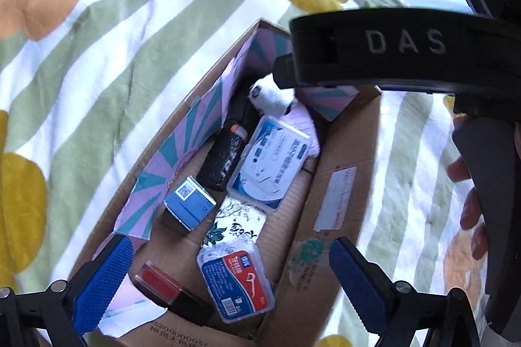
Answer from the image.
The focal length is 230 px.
Measured from the camera, the open cardboard box is 22.9cm away.
For the floss case versus the black pouch, the deeper object is the black pouch.
Of the blanket-covered bed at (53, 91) and the red-topped block, the camera is farther from the blanket-covered bed.
In this image, the depth of the blue carton is roughly 20.5cm.
